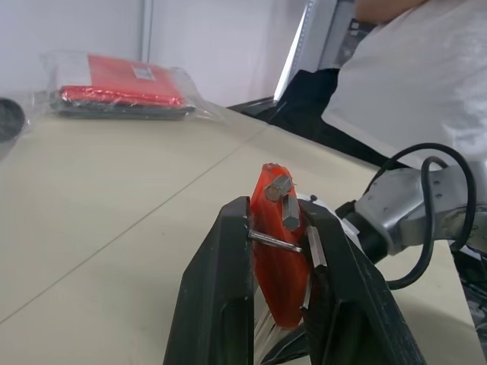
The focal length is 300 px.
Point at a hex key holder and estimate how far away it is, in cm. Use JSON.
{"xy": [275, 250], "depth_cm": 7.8}
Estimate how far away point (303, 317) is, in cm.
7.3
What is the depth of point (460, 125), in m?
0.552
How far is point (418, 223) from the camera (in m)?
0.229
